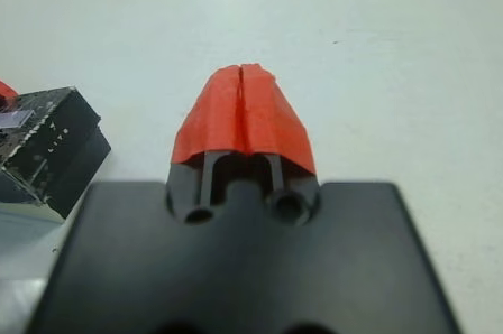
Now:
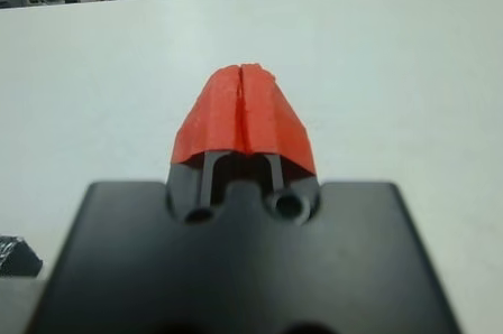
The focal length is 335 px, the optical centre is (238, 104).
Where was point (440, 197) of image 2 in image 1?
out of view
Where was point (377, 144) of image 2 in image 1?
[452, 54]
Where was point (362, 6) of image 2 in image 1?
out of view
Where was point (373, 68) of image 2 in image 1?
out of view
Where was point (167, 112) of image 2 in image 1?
[219, 22]
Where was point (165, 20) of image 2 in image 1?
out of view
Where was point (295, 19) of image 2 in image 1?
out of view
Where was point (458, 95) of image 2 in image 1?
out of view
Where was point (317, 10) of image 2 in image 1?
out of view
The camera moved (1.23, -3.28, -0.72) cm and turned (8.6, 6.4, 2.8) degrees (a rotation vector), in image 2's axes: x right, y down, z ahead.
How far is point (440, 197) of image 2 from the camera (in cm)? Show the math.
Same point in image 1: out of view, so can't triangulate
Depth ≈ 19.3 cm
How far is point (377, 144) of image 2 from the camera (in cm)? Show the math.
Same point in image 1: (452, 54)
Lens distortion: small
With the camera's turn undone = (452, 54) rotated by (-8.6, -6.4, -2.8) degrees = (399, 97)
Shift in y = 97 - 144 = -47 px
Pixels from centre = 97 - 104 = -7 px
Depth = (focal length * move down - pixels from centre * move ahead) / shift = (335 * (-3.28) - (-7) * (-0.72)) / (-47) = (-1098.8 - 5.04) / (-47) = -1103.84 / (-47) = 23.5 cm
